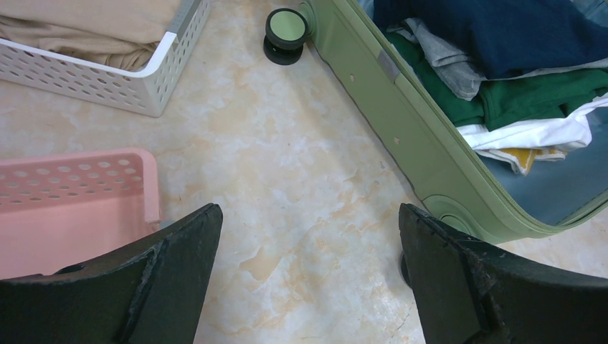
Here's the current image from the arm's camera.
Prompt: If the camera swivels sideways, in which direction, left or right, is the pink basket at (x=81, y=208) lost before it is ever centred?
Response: right

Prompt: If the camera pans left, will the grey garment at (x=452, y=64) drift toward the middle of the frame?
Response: no

